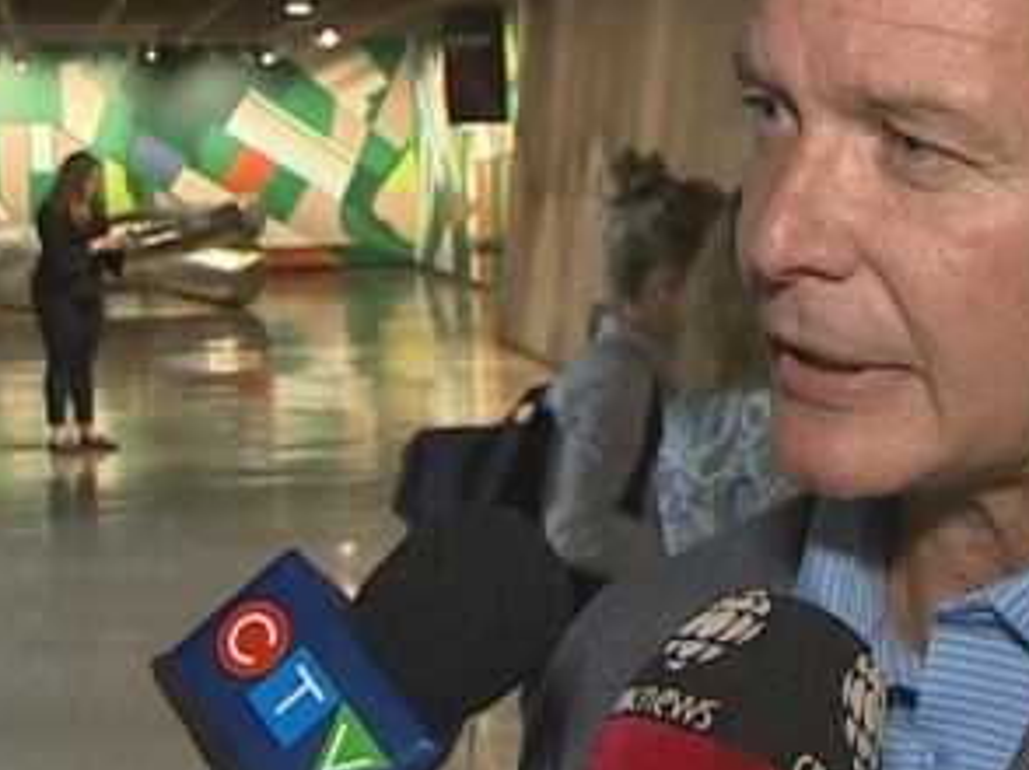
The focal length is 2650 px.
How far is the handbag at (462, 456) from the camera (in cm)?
527.0
